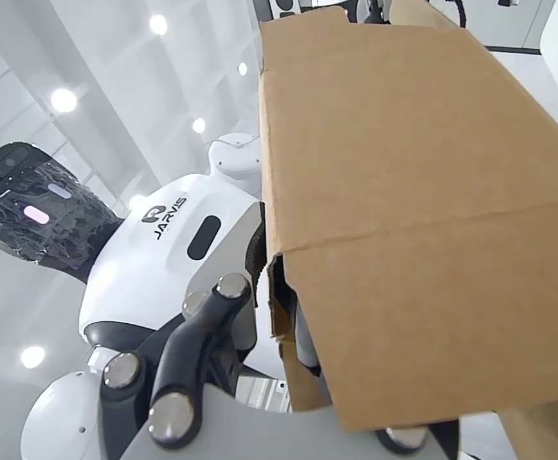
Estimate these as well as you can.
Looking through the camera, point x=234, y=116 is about 6.3 meters away.
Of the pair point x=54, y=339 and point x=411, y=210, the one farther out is point x=54, y=339.
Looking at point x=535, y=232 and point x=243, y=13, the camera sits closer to point x=535, y=232.
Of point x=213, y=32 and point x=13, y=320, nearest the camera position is point x=13, y=320.
